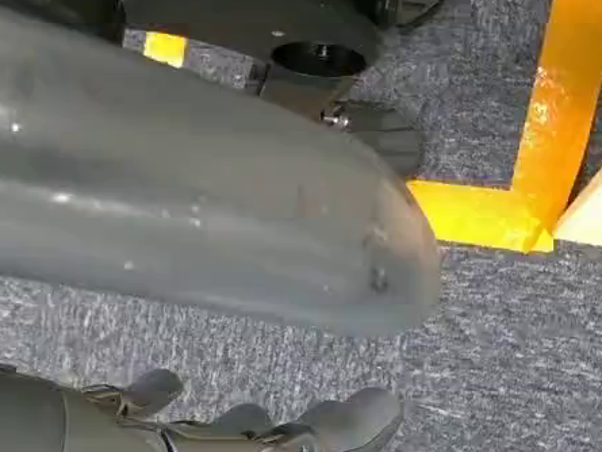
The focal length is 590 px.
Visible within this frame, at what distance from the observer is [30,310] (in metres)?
0.782

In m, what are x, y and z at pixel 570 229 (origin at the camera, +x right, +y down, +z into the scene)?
(0.238, 0.004, 0.546)

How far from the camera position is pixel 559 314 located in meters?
0.603

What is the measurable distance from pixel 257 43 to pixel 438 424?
18.98 inches

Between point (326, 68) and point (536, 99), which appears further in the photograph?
point (536, 99)

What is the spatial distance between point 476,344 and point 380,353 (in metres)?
0.100

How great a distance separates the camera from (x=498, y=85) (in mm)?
644

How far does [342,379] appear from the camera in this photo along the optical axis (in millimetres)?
658

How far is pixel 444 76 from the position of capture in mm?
659

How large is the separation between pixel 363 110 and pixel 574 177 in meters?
0.225

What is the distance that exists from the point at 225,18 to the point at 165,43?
54.4 cm

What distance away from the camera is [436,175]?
2.139 ft

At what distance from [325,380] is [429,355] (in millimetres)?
119

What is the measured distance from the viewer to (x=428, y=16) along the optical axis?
2.199 ft

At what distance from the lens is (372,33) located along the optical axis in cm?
27.0

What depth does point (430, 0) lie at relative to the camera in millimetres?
658

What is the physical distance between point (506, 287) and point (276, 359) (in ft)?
0.865

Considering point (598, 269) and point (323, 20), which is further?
point (598, 269)

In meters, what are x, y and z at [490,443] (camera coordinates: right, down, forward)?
(0.194, 0.224, 0.608)

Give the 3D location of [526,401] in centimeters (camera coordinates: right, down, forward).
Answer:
(22.7, 17.8, 60.3)
